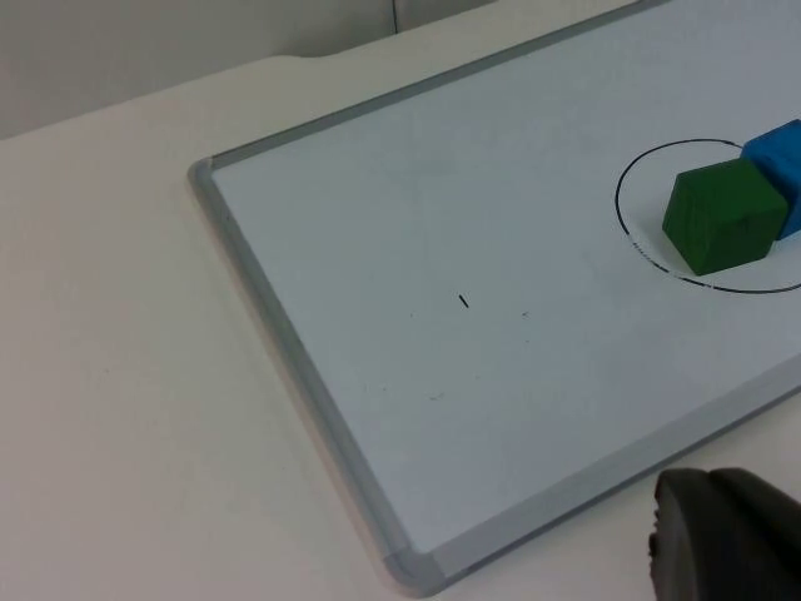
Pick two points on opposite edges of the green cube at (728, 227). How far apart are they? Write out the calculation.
Actual span ≈ 6.5 cm
Edges: (712, 167), (738, 264)
Span in the image = √((738 − 712)² + (264 − 167)²) = 100 px
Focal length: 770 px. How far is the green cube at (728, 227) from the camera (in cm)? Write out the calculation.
Distance = focal length × actual span ÷ span in the image = 770 × 6.5 ÷ 100 = 50.0 cm
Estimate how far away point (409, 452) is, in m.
0.438
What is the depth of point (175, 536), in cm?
41.6
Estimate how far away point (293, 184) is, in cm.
60.2
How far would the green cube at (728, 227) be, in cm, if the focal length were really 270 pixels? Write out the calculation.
Distance = focal length × actual span ÷ span in the image = 270 × 6.5 ÷ 100 = 17.6 cm
